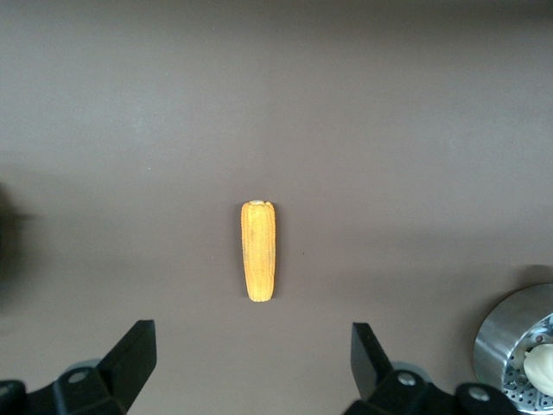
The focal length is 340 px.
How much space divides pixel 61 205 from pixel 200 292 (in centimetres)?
26.8

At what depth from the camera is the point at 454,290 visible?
0.537 meters

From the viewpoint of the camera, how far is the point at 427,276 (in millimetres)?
536

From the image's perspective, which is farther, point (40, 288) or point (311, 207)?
point (40, 288)

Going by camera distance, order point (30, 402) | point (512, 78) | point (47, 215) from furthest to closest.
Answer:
point (47, 215), point (512, 78), point (30, 402)

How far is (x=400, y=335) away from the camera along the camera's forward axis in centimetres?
55.1

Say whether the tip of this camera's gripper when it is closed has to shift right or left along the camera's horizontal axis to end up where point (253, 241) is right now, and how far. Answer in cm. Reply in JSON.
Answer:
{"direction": "left", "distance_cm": 2.6}

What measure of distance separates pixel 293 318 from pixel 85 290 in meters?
0.355

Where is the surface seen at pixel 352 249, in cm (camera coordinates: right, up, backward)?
(11.9, -6.5, -53.4)

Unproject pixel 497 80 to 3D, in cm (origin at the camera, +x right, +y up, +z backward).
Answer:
(32.5, 19.0, -49.2)

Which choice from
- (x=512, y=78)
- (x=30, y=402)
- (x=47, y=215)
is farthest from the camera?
(x=47, y=215)

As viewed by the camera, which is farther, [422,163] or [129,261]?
[129,261]

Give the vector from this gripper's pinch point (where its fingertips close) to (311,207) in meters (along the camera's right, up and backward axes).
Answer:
(0.062, 0.063, -0.364)

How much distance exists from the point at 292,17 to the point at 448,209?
37.6 centimetres

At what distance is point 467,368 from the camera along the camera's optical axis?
555mm

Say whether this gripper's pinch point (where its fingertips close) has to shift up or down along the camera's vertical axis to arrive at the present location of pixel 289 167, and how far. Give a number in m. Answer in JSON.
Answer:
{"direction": "up", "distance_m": 0.124}

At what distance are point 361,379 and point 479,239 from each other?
19.27 inches

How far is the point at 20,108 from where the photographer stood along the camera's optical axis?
524mm

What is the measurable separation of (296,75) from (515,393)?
625mm

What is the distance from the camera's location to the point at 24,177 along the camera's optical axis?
539 millimetres

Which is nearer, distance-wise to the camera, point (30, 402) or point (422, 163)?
point (30, 402)

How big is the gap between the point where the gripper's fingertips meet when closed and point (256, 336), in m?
0.427

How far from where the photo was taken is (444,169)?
0.512 m

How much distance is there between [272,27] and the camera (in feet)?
1.620

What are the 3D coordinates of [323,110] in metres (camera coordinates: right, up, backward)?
(0.068, 0.149, -0.507)

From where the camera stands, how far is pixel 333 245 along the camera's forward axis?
0.535m

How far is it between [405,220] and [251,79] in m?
0.324
